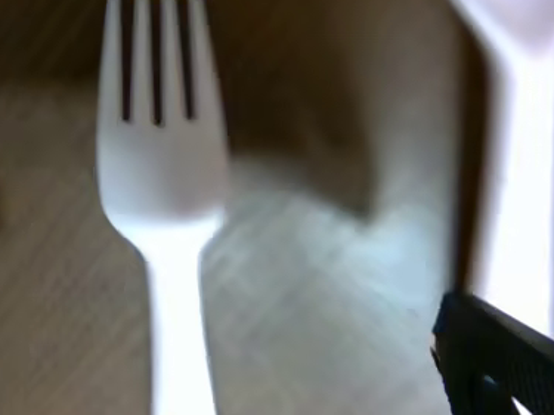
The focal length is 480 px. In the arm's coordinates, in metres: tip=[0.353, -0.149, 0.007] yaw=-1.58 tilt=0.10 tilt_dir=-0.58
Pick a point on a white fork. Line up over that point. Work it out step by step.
White fork: pixel (161, 179)
Spot straight below the gripper: (203, 263)
Gap right in the picture ~ -0.009 m
Gap up in the picture ~ 0.027 m
Picture right, in the arm's axes = (cos(yaw), sin(yaw)) = (cos(-1.58), sin(-1.58)) = (-0.009, -1.000)
Picture up, in the arm's axes = (-sin(yaw), cos(yaw)) = (1.000, -0.009)
Move = gap right * picture right + gap up * picture up = -0.009 * (-0.009, -1.000) + 0.027 * (1.000, -0.009) = (0.027, 0.009) m
Target = tip + move = (0.353, -0.149) + (0.027, 0.009) = (0.380, -0.140) m
Distance to move = sqrt(0.027**2 + 0.009**2) = 0.028 m
Already lined up (within 0.02 m)? 0.028 >= 0.02, so no
